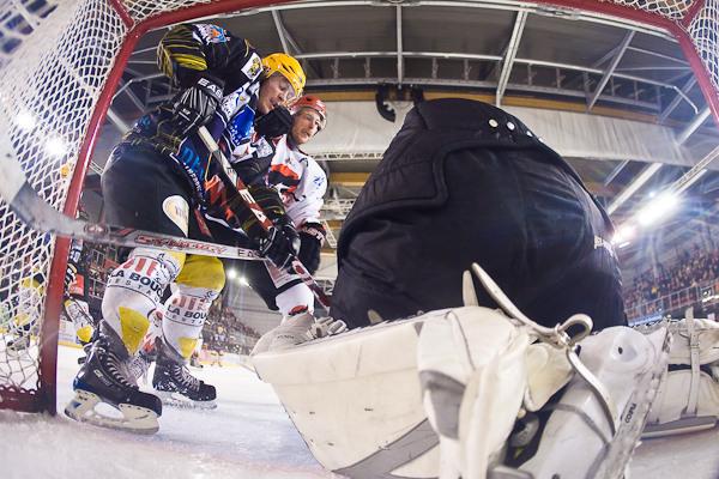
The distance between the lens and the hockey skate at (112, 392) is 1.4 meters.
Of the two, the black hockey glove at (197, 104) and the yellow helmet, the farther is the yellow helmet.
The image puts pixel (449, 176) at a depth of 0.9 meters.
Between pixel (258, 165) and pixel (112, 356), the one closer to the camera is pixel (112, 356).
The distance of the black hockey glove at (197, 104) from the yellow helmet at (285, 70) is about 0.5 meters.
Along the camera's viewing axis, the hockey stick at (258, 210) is 2.1 meters out.
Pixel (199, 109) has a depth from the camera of 1.8 meters.
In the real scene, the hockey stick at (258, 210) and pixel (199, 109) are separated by 0.5 meters, point to point.
